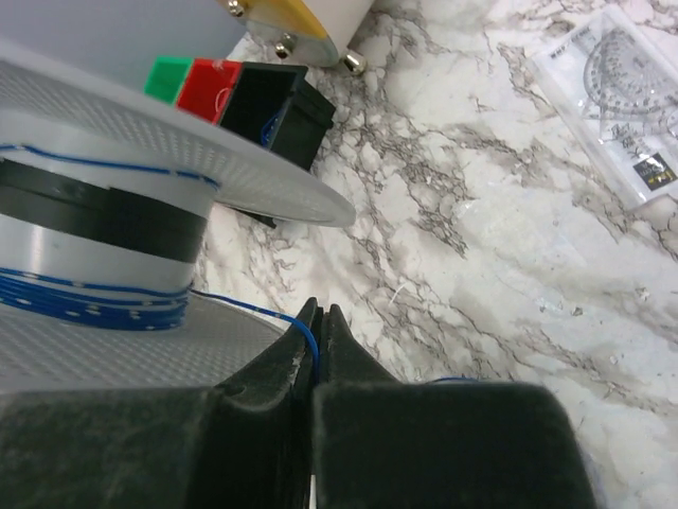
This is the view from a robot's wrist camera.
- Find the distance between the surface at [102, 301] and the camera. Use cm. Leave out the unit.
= 13.5
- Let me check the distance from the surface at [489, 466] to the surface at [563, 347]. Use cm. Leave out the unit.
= 34.1
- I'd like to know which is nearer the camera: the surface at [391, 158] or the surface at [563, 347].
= surface at [563, 347]
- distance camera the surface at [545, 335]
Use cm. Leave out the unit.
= 33.3
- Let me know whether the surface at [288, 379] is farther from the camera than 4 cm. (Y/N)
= Y.
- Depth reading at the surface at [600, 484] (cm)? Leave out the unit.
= 29.1
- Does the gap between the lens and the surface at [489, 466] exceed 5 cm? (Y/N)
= N.
